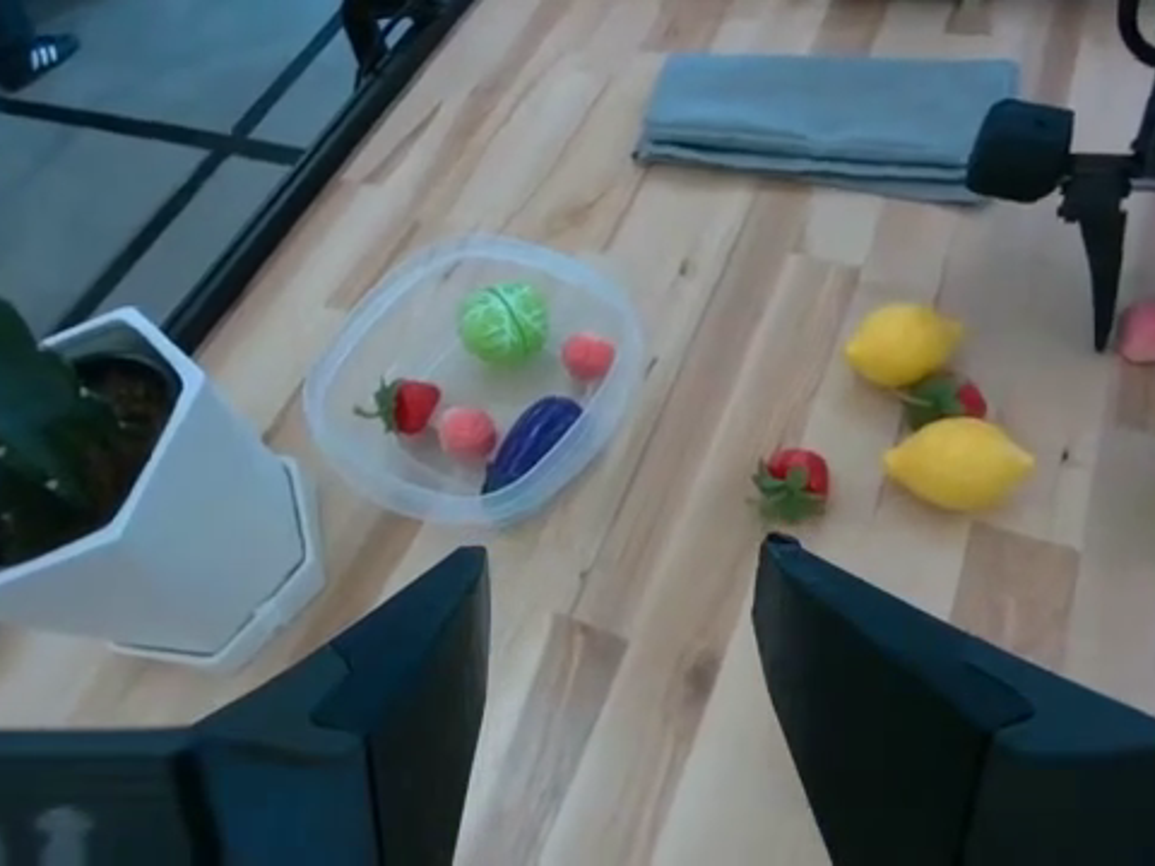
Q: Jaw opening for the green cabbage-like ball at x=501, y=328?
A: 4.9cm
